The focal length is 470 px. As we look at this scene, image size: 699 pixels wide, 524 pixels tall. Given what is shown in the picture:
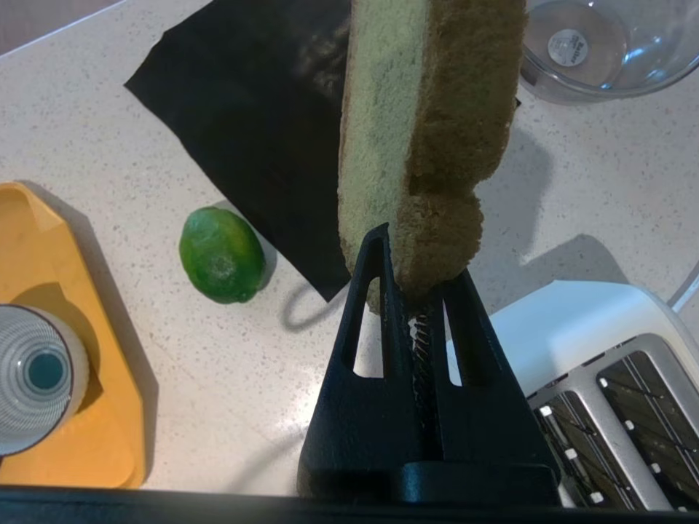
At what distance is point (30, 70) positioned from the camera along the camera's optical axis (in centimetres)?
42.7

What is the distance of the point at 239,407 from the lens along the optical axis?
1.291ft

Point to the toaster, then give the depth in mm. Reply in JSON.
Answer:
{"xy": [620, 394], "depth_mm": 241}

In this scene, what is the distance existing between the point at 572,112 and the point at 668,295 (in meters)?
0.18

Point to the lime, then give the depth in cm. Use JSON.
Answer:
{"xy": [223, 252], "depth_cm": 36.5}

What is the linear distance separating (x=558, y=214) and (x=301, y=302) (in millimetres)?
236

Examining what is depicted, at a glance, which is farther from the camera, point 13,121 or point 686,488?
point 13,121

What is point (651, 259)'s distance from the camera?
40.0 centimetres

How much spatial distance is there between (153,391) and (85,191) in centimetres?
18.5

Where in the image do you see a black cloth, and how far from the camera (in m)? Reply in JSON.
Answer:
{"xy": [258, 108], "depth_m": 0.408}

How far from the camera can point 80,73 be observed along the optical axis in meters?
0.42

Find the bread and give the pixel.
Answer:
(402, 117)

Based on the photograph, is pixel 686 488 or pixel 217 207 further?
pixel 217 207

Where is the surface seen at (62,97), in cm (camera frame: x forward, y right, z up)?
(42.3, -25.4, 14.6)

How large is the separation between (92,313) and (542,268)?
381 millimetres

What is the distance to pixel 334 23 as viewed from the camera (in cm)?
41.8

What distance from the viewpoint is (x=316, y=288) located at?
0.41 metres

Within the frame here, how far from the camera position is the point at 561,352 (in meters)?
0.24

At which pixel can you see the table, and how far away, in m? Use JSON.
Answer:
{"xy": [585, 217], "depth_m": 0.407}

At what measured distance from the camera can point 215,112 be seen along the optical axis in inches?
16.12

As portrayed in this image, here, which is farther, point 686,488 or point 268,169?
point 268,169

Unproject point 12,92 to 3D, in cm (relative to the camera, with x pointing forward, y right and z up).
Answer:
(42.8, -30.1, 15.1)
